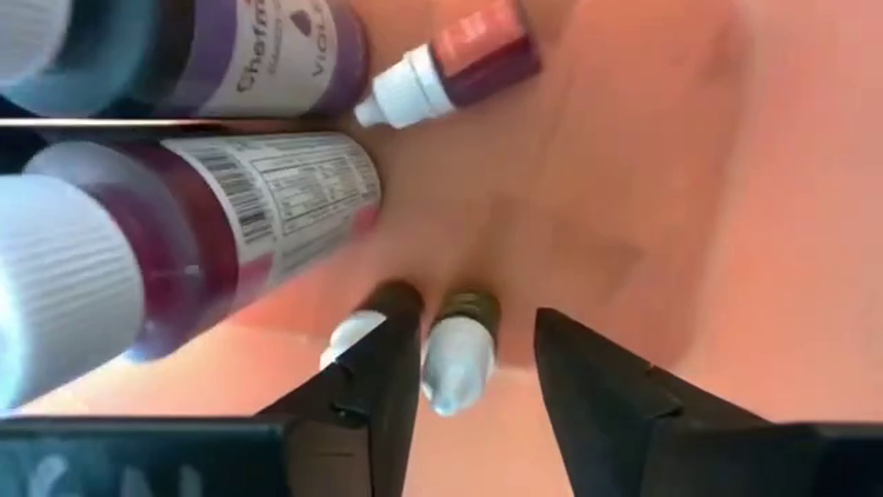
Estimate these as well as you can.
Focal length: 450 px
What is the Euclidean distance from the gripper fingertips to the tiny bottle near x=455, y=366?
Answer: 1.2 centimetres.
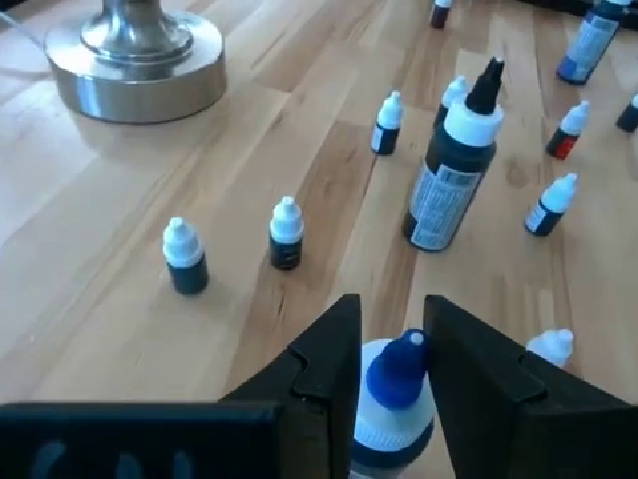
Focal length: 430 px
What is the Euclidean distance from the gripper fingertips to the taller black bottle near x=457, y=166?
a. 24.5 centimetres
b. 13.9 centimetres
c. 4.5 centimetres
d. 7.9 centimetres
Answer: b
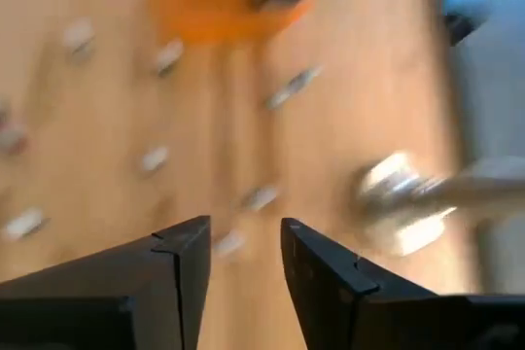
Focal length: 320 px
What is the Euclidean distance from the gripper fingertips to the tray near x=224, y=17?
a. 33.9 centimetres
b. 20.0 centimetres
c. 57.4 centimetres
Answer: a
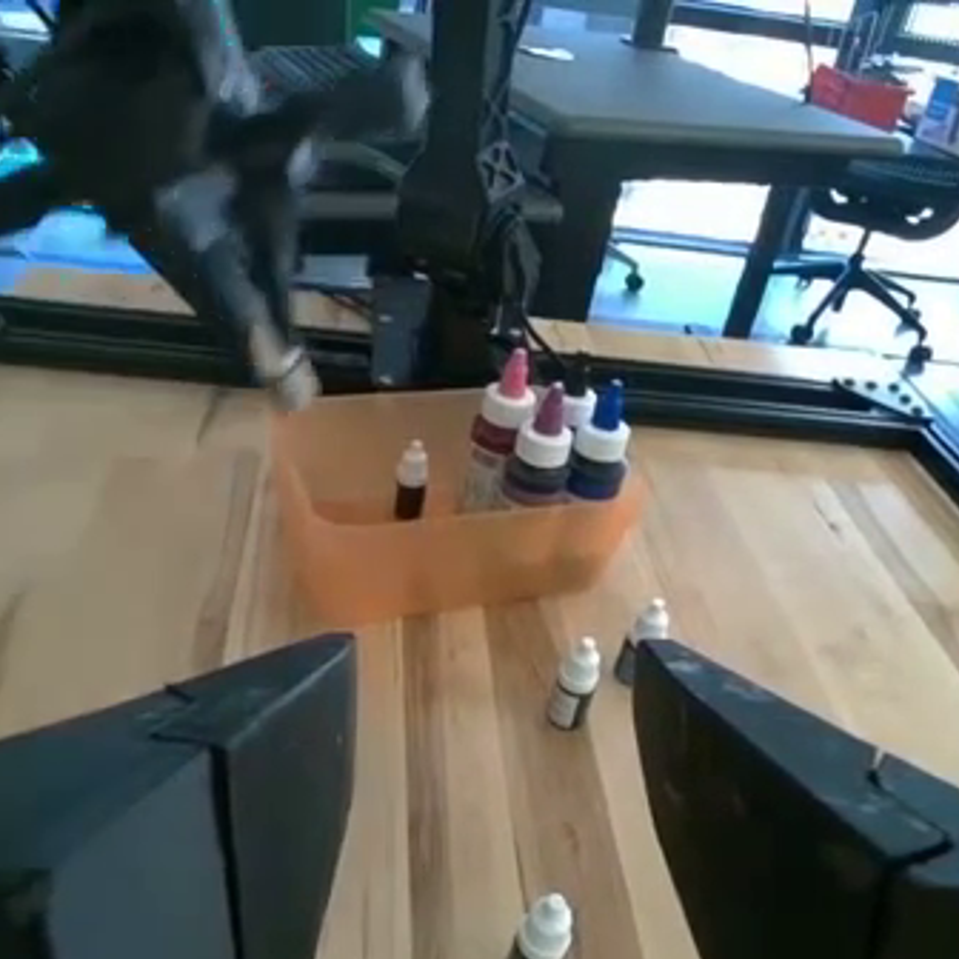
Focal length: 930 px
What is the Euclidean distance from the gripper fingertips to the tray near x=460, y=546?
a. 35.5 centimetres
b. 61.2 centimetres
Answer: a
